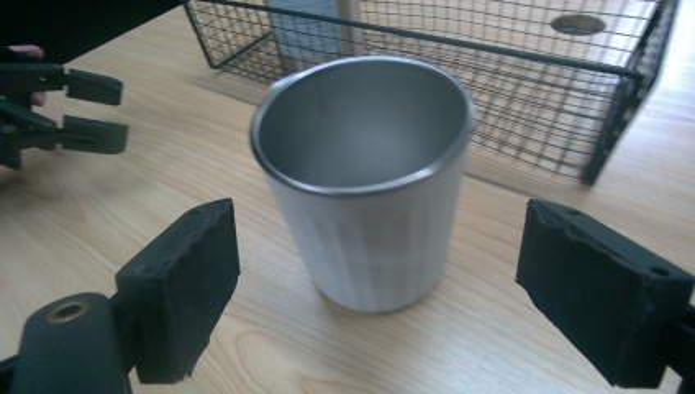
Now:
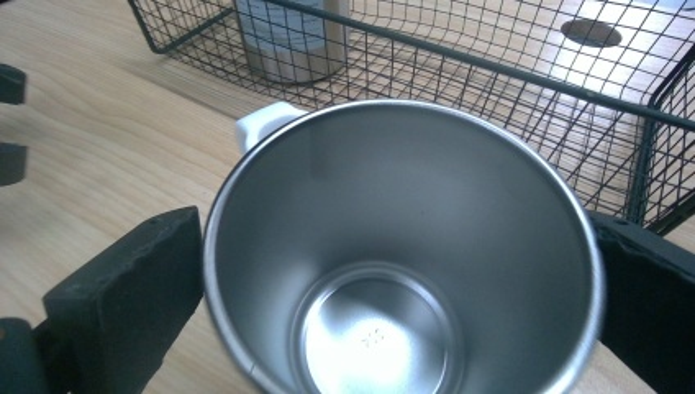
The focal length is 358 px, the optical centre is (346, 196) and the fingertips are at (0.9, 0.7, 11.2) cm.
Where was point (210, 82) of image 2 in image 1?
[255, 87]
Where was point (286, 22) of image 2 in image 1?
[307, 29]
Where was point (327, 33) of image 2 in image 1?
[338, 34]
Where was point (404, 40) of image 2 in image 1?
[401, 33]
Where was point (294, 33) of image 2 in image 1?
[314, 37]
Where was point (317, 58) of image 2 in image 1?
[332, 55]
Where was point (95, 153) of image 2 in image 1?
[170, 140]
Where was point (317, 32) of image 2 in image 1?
[330, 33]
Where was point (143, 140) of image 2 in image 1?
[205, 129]
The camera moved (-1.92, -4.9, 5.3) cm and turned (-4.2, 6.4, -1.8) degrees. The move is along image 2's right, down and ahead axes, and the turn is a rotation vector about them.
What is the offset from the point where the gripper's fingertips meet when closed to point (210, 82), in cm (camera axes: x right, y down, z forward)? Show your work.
Same point in image 1: (255, 87)
Lens distortion: small
Without the rotation = (255, 87) rotated by (4.2, -6.4, 1.8) degrees = (212, 49)
Parallax in y = 49 - 82 = -33 px
Pixels from centre = 49 - 196 = -147 px
Depth = (focal length · move down - pixels from centre · move ahead) / parallax = (358 · (-4.9) - (-147) · 5.3) / (-33) = (-1754.2 - (-779.1)) / (-33) = -975.1 / (-33) = 29.5 cm
Right of the camera = (x - centre x) · depth / focal length = (210 - 346) · 29.5 / 358 = -11.2 cm
Down from the camera = (y - centre y) · depth / focal length = (82 - 196) · 29.5 / 358 = -9.4 cm
From the fingertips = (right, down, depth) - fingertips = (-11.2, -9.4, 29.5) - (0.9, 0.7, 11.2) = (-12.1, -10.1, 18.3) cm
Is that point where the fingertips would close? no
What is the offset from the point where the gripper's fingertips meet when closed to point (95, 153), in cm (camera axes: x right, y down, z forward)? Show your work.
Same point in image 1: (170, 140)
Lens distortion: small
Without the rotation = (170, 140) rotated by (4.2, -6.4, 1.8) degrees = (116, 101)
Parallax in y = 101 - 153 = -52 px
Pixels from centre = 101 - 196 = -95 px
Depth = (focal length · move down - pixels from centre · move ahead) / parallax = (358 · (-4.9) - (-95) · 5.3) / (-52) = (-1754.2 - (-503.5)) / (-52) = -1250.7 / (-52) = 24.1 cm
Right of the camera ≈ -17.1 cm
Down from the camera ≈ -2.9 cm
From the fingertips = (right, down, depth) - fingertips = (-17.1, -2.9, 24.1) - (0.9, 0.7, 11.2) = (-18.0, -3.6, 12.9) cm
Is that point where the fingertips would close? no
